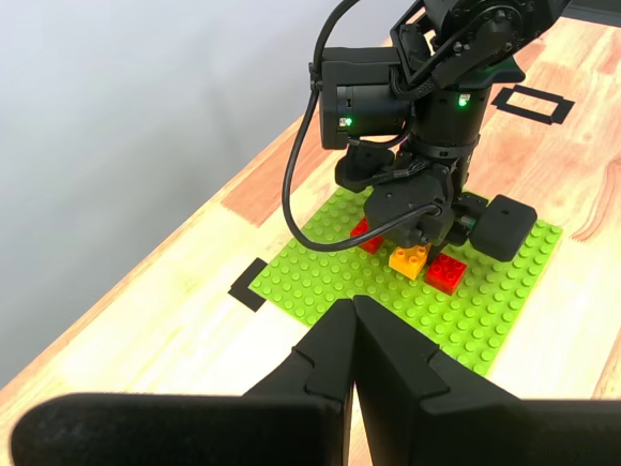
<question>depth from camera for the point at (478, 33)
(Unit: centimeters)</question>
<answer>26.8 centimeters</answer>
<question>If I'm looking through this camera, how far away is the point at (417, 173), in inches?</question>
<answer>13.9 inches</answer>
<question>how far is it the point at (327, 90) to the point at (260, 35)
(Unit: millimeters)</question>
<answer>1017 millimeters</answer>
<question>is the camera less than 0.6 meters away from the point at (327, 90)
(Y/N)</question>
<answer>Y</answer>
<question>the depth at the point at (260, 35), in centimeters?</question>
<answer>121.6 centimeters</answer>
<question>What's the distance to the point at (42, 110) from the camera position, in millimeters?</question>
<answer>850 millimeters</answer>
